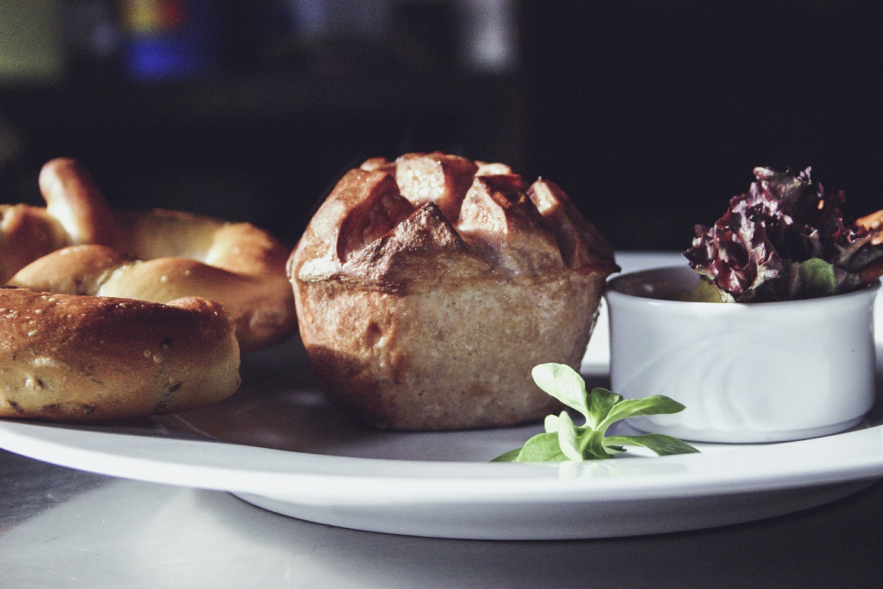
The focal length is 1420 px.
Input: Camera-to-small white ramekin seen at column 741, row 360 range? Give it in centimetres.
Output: 37.1 centimetres
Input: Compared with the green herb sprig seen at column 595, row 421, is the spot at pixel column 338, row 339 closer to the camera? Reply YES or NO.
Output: NO
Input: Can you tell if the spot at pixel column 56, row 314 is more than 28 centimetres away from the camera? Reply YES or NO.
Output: YES
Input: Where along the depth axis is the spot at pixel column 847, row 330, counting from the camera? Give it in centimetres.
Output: 37.6 centimetres
